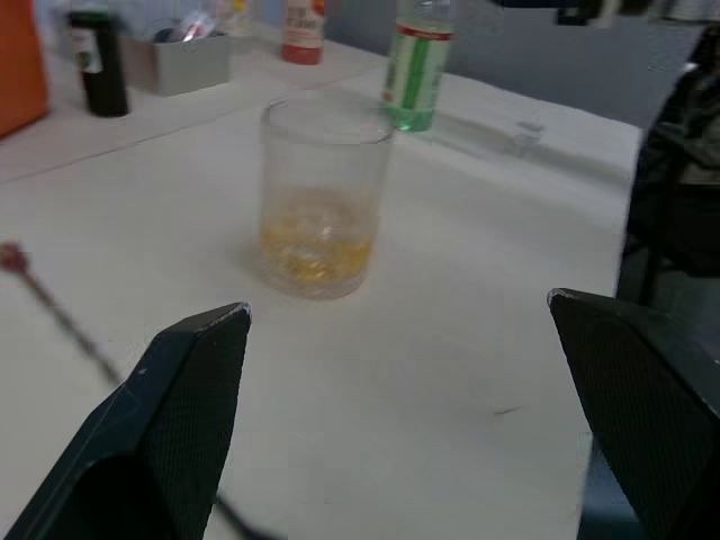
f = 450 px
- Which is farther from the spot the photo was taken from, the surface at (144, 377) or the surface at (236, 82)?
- the surface at (236, 82)
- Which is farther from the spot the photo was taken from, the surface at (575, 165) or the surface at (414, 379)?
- the surface at (575, 165)
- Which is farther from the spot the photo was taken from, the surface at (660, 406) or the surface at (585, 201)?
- the surface at (585, 201)
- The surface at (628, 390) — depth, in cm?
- 7.3 cm
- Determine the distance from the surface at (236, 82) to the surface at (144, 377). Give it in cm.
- 55.5 cm
